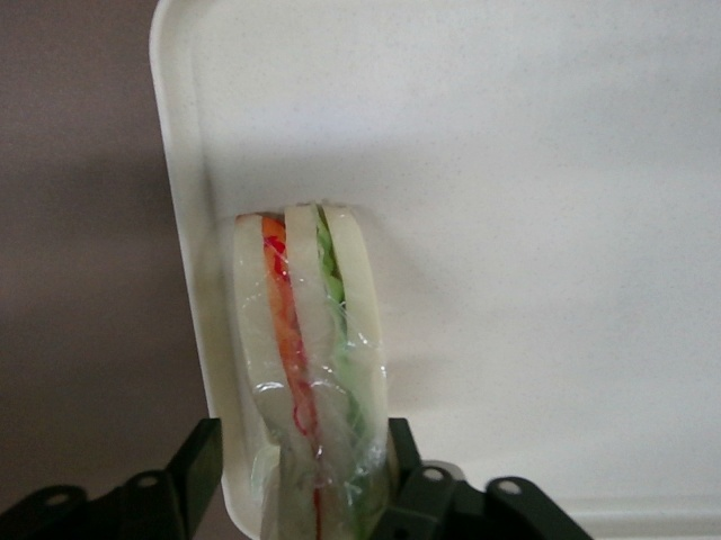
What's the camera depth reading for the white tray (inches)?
7
